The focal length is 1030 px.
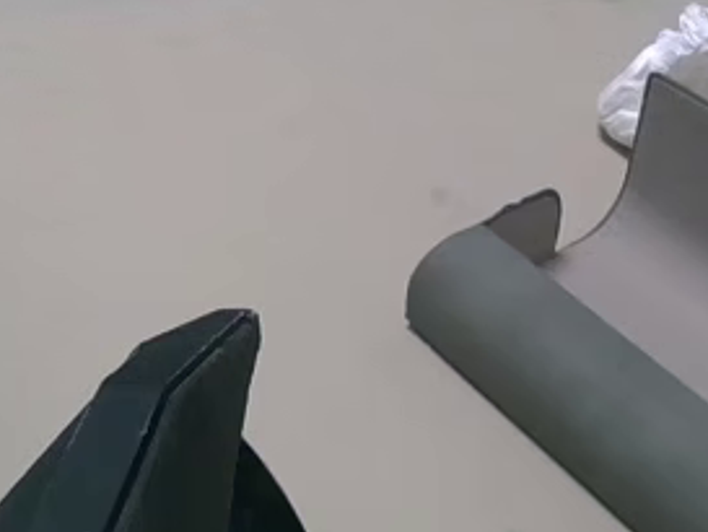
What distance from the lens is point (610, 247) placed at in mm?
293

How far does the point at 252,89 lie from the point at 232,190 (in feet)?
0.18

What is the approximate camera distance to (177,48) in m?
0.35

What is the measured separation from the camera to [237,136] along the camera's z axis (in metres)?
0.32

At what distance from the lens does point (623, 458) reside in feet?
0.69

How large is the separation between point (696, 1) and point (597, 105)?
121mm

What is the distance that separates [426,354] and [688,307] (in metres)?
0.08

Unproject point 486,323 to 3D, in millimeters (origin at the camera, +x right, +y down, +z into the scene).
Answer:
(31, 13, 239)

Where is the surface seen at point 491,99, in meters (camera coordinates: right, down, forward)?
(0.048, -0.058, 0.354)

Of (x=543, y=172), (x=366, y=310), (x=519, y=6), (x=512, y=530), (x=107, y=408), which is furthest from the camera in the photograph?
(x=519, y=6)

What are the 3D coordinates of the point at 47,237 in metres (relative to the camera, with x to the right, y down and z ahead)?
(-0.079, -0.008, 0.271)

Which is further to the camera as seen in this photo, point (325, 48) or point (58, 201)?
point (325, 48)

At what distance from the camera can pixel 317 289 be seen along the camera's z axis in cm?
26.8

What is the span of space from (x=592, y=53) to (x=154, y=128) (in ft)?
0.58

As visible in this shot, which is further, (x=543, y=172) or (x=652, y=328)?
(x=543, y=172)

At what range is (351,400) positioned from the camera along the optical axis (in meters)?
0.24

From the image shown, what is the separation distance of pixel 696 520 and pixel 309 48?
22.6 cm

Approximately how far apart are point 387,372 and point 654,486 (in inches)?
2.79

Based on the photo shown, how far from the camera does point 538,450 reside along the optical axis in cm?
23.4

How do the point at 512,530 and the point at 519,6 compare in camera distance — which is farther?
the point at 519,6

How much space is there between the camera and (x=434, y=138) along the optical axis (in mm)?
330

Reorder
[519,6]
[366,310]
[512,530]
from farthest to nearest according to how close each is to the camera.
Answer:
[519,6]
[366,310]
[512,530]

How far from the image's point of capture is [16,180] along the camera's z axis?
28.8cm
